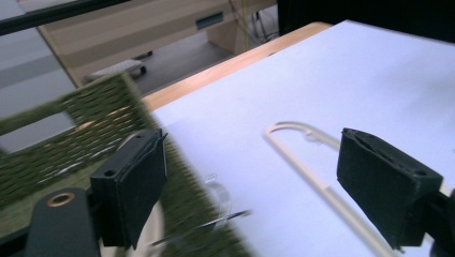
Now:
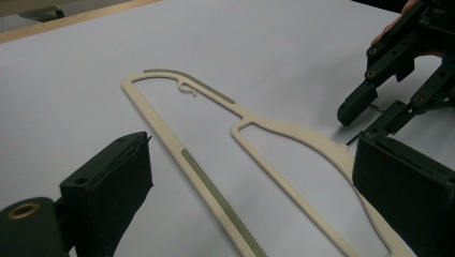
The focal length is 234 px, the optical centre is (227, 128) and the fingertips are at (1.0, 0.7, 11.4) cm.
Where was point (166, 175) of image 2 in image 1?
[317, 208]
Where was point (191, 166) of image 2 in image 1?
[336, 201]
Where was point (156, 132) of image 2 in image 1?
[303, 173]
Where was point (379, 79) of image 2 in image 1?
out of view
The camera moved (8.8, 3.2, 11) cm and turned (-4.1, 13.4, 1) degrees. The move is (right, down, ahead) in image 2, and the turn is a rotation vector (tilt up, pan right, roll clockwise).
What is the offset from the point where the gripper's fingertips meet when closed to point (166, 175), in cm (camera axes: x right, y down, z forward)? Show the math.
Match in image 1: (317, 208)
Lens distortion: small
Corrected for the turn = (317, 208) rotated by (4.1, -13.4, -1) degrees = (258, 185)
Shift in x = 258 - 166 = 92 px
Pixels from centre = 258 - 227 = 31 px
Depth = (focal length × move right - pixels from centre × move ahead) / shift = (234 × 8.8 - 31 × 11) / 92 = (2059.2 - 341) / 92 = 1718.2 / 92 = 18.7 cm
Right of the camera = (x - centre x) × depth / focal length = (166 - 227) × 18.7 / 234 = -4.9 cm
Down from the camera = (y - centre y) × depth / focal length = (175 - 128) × 18.7 / 234 = 3.8 cm
From the fingertips = (right, down, depth) - fingertips = (-4.9, 3.8, 18.7) - (1.0, 0.7, 11.4) = (-5.9, 3.1, 7.3) cm
Between the fingers? no
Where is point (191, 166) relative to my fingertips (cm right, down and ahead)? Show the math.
Match in image 1: (336, 201)
Lens distortion: small
Corrected for the turn = (336, 201) rotated by (4.1, -13.4, -1) degrees = (275, 177)
Shift in x = 275 - 191 = 84 px
Pixels from centre = 275 - 227 = 48 px
Depth = (focal length × move right - pixels from centre × move ahead) / shift = (234 × 8.8 - 48 × 11) / 84 = (2059.2 - 528) / 84 = 1531.2 / 84 = 18.2 cm
Right of the camera = (x - centre x) × depth / focal length = (191 - 227) × 18.2 / 234 = -2.8 cm
Down from the camera = (y - centre y) × depth / focal length = (166 - 128) × 18.2 / 234 = 3.0 cm
From the fingertips = (right, down, depth) - fingertips = (-2.8, 3.0, 18.2) - (1.0, 0.7, 11.4) = (-3.8, 2.3, 6.8) cm
Between the fingers? no
